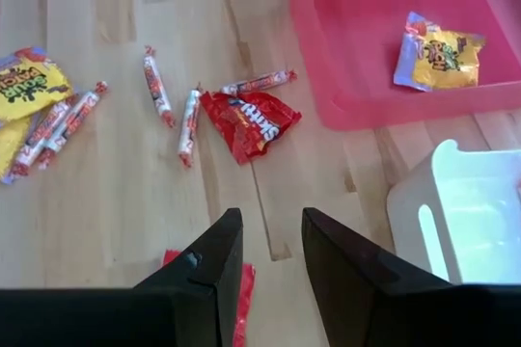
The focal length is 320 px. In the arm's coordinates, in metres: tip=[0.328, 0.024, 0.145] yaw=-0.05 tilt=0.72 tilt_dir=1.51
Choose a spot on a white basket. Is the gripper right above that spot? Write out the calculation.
White basket: at (476, 256)
Going straight down, the gripper lands at: (261, 261)
Error right in the image ~ 0.180 m
Error up in the image ~ 0.003 m
Image right, in the arm's axes = (cos(yaw), sin(yaw)) = (cos(-0.05), sin(-0.05)) = (0.999, -0.050)
Image up, in the arm's axes = (-sin(yaw), cos(yaw)) = (0.050, 0.999)
Move = error right * image right + error up * image up = 0.180 * (0.999, -0.050) + 0.003 * (0.050, 0.999) = (0.180, -0.006) m
Target = tip + move = (0.328, 0.024) + (0.180, -0.006) = (0.508, 0.018) m
Distance to move = sqrt(0.180**2 + (-0.006)**2) = 0.180 m
Lined up (within 0.02 m)? 0.180 >= 0.02, so no
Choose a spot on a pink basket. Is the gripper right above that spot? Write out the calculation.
Pink basket: at (349, 29)
Going straight down, the gripper lands at: (261, 261)
Error right in the image ~ 0.098 m
Error up in the image ~ 0.241 m
Image right, in the arm's axes = (cos(yaw), sin(yaw)) = (cos(-0.05), sin(-0.05)) = (0.999, -0.050)
Image up, in the arm's axes = (-sin(yaw), cos(yaw)) = (0.050, 0.999)
Move = error right * image right + error up * image up = 0.098 * (0.999, -0.050) + 0.241 * (0.050, 0.999) = (0.110, 0.236) m
Target = tip + move = (0.328, 0.024) + (0.110, 0.236) = (0.438, 0.260) m
Distance to move = sqrt(0.110**2 + 0.236**2) = 0.260 m
Lined up (within 0.02 m)? 0.260 >= 0.02, so no
